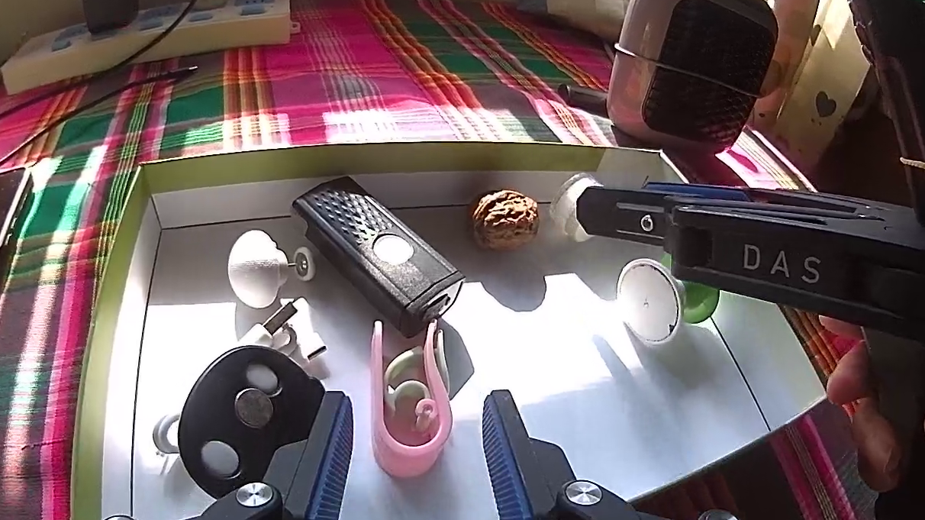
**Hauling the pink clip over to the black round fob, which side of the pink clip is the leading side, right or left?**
left

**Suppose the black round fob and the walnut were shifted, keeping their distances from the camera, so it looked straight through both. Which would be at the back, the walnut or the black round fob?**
the walnut

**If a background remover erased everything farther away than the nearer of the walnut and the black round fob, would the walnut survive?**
no

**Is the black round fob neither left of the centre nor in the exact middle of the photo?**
no

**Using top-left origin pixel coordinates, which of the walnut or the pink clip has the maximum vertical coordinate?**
the pink clip

